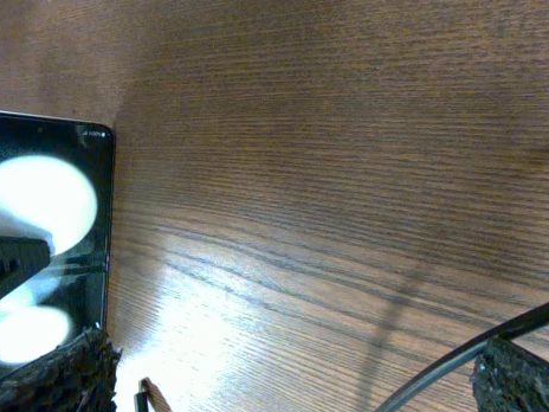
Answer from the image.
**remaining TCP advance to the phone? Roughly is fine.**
About 0.11m.

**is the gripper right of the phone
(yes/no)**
yes

